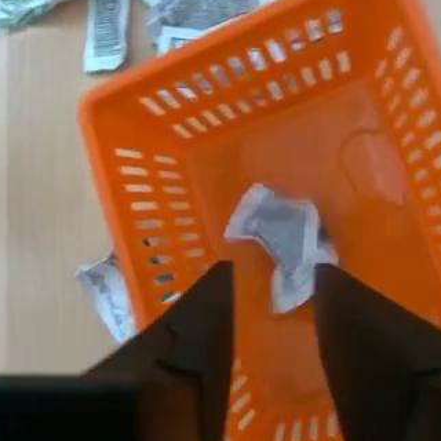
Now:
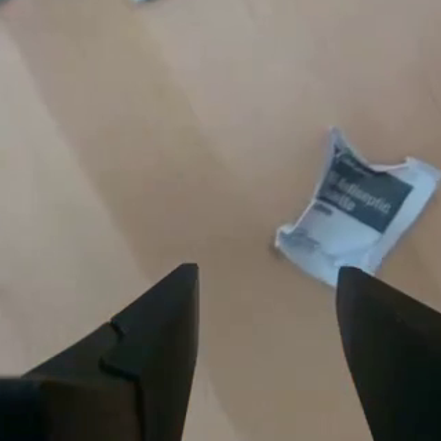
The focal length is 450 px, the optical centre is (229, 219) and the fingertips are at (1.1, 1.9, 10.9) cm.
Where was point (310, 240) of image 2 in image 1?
[102, 284]
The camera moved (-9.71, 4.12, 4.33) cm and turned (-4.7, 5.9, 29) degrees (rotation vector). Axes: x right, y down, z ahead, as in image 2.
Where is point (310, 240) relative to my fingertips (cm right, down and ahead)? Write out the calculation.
In image 1: (102, 284)
Lens distortion: small
Without the rotation = (102, 284) rotated by (4.7, -5.9, -29) degrees = (94, 315)
Shift in x = 94 - 310 = -216 px
Pixels from centre = 94 - 229 = -135 px
Depth = (focal length · move right - pixels from centre · move ahead) / shift = (450 · (-9.71) - (-135) · 4.33) / (-216) = (-4369.5 - (-584.55)) / (-216) = -3784.95 / (-216) = 17.5 cm
Right of the camera = (x - centre x) · depth / focal length = (310 - 229) · 17.5 / 450 = 3.1 cm
Down from the camera = (y - centre y) · depth / focal length = (240 - 219) · 17.5 / 450 = 0.8 cm
Offset = (right, down, depth) - fingertips = (3.1, 0.8, 17.5) - (1.1, 1.9, 10.9) = (2.0, -1.1, 6.6) cm
Would the fingertips close on that exact spot? no
